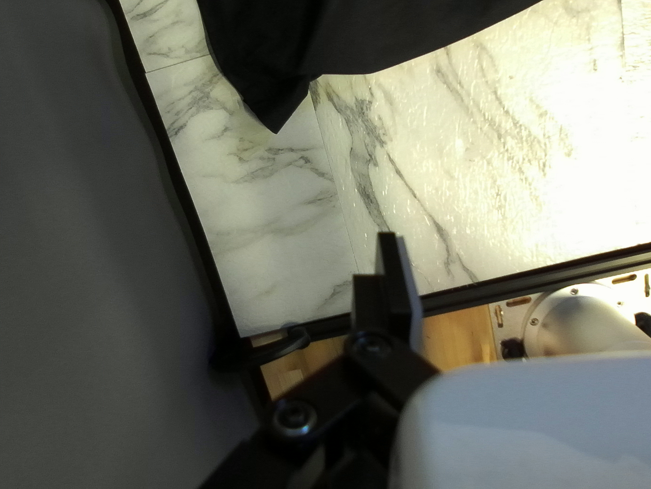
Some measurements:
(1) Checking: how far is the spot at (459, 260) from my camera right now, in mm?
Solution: 553 mm.
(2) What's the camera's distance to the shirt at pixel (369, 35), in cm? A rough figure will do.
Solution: 47 cm.
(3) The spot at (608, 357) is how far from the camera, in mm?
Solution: 83 mm.
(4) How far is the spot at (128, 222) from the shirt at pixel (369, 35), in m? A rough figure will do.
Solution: 0.28 m.
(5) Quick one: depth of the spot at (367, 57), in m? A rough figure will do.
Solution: 0.48 m.
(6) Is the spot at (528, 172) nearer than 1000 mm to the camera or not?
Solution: Yep.
